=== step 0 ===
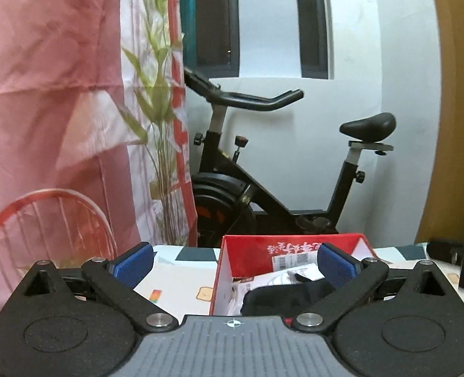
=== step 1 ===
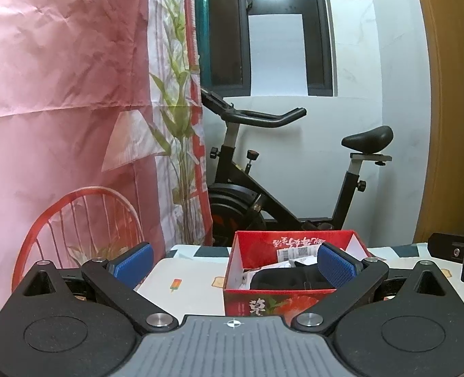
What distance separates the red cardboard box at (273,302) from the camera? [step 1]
0.405 m.
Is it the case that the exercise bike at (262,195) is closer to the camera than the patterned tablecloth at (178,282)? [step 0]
No.
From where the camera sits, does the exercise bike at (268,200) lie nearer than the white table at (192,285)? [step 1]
No.
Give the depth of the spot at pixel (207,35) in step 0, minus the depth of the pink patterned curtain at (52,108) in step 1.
0.976 m.
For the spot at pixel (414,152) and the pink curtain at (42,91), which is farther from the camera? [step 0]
The spot at pixel (414,152).
